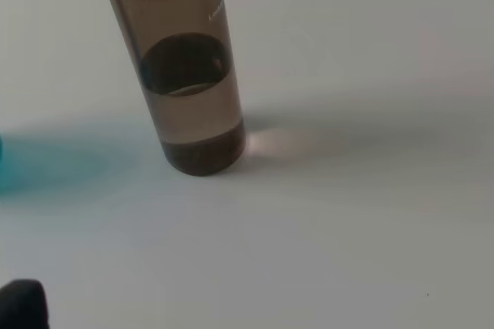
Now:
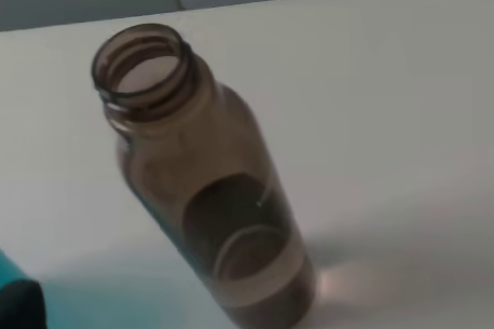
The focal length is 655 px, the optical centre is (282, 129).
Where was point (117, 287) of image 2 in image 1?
[72, 146]
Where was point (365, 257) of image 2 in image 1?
[287, 126]
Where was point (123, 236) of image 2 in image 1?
[80, 111]
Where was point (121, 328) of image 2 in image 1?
[74, 173]
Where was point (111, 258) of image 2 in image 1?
[68, 125]
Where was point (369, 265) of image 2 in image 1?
[290, 132]
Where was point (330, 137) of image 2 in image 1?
[265, 48]
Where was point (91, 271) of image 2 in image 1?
[49, 134]
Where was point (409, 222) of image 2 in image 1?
[325, 105]
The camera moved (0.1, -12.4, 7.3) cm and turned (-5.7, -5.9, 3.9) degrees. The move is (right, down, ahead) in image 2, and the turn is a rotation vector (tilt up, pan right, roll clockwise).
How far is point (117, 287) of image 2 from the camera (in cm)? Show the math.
In image 1: (72, 146)
Lens distortion: small
Corrected for the turn = (72, 146) rotated by (5.7, 5.9, -3.9) degrees = (143, 93)
Shift in y = 93 - 287 = -194 px
Pixels from centre = 93 - 129 = -36 px
Depth = (focal length × move down - pixels from centre × move ahead) / shift = (655 × (-12.4) - (-36) × 7.3) / (-194) = (-8122 - (-262.8)) / (-194) = -7859.2 / (-194) = 40.5 cm
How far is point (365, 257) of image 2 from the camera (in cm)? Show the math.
In image 1: (287, 126)
Lens distortion: small
Corrected for the turn = (287, 126) rotated by (5.7, 5.9, -3.9) degrees = (353, 58)
Shift in y = 58 - 257 = -199 px
Pixels from centre = 58 - 129 = -71 px
Depth = (focal length × move down - pixels from centre × move ahead) / shift = (655 × (-12.4) - (-71) × 7.3) / (-199) = (-8122 - (-518.3)) / (-199) = -7603.7 / (-199) = 38.2 cm
